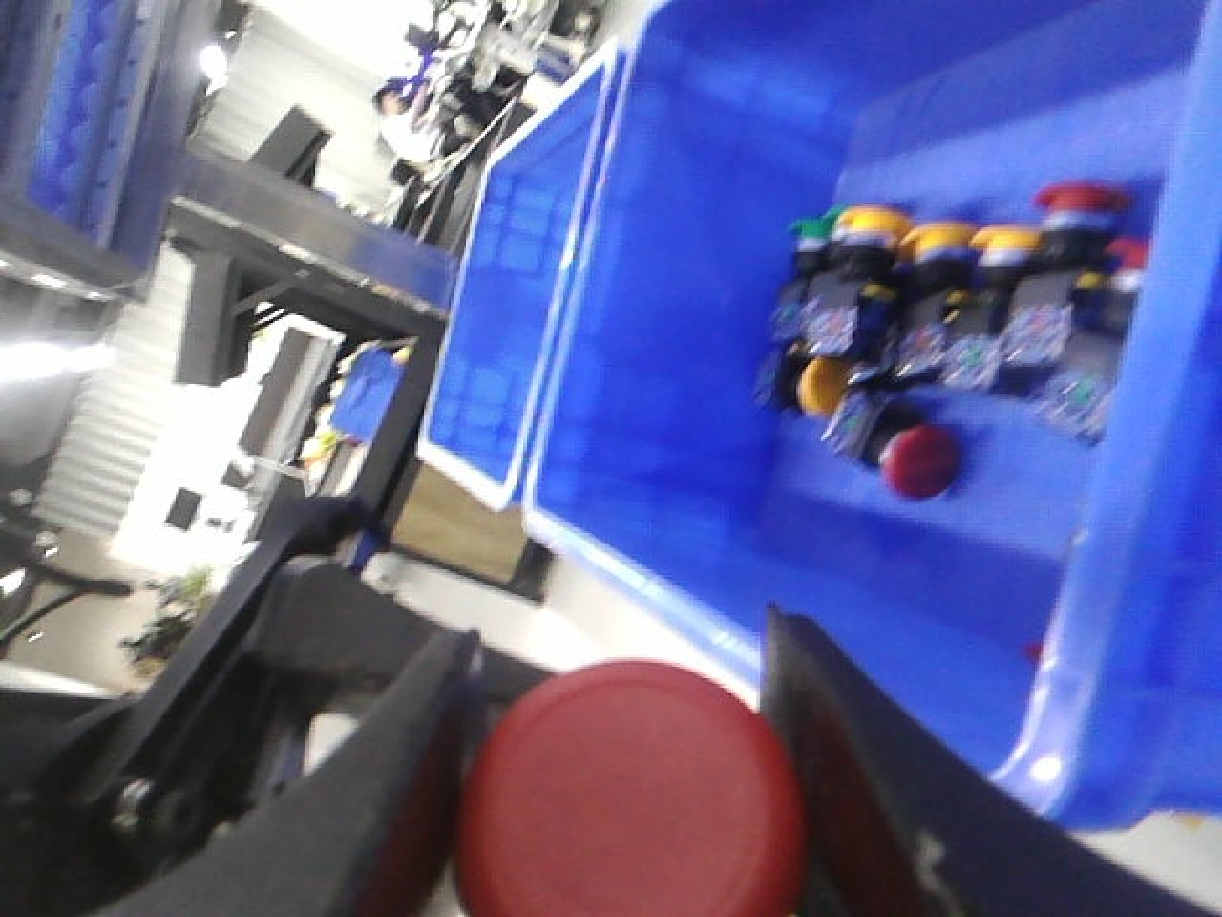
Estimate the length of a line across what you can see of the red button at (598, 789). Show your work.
Actual size ≈ 3.3 cm
Edge pixels: (464, 789), (799, 789)
Apparent size = 799 - 464 = 335 px
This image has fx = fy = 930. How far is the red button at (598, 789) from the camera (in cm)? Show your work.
Depth = focal length × actual size / apparent size = 930 × 3.3 / 335 = 9.2 cm
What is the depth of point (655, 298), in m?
0.600
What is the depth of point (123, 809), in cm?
15.6
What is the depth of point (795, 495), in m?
0.585
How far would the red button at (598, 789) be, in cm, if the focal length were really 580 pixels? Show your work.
Depth = focal length × actual size / apparent size = 580 × 3.3 / 335 = 5.7 cm
